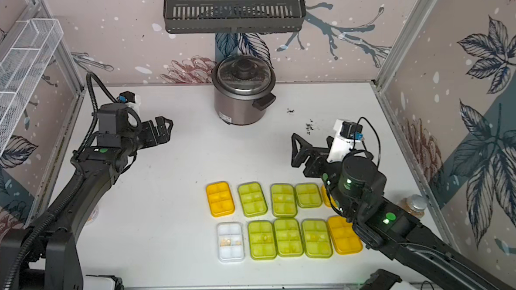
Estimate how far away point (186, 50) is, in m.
1.166
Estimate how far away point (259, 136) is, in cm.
109.2
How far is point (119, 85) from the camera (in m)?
1.254
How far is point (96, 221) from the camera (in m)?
0.899
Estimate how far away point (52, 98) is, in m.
1.123
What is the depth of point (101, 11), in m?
1.047
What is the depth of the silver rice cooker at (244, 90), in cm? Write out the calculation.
Edge pixels: (243, 54), (245, 125)
True size ≈ 25.0 cm
Apparent size = √((245 - 243)² + (125 - 54)²) = 71 px
Focal length ≈ 320 px
Depth = focal length × true size / apparent size = 320 × 25.0 / 71 = 112.7 cm
